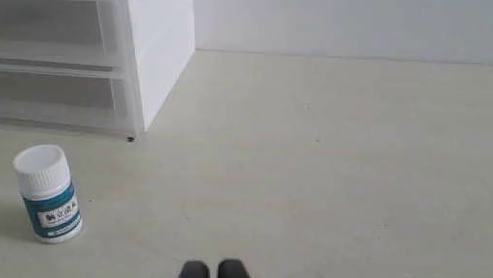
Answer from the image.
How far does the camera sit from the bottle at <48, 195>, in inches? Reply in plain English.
In camera coordinates, the bottle at <48, 195> has a depth of 14 inches.
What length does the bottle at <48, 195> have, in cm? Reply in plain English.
At its longest, the bottle at <48, 195> measures roughly 8 centimetres.
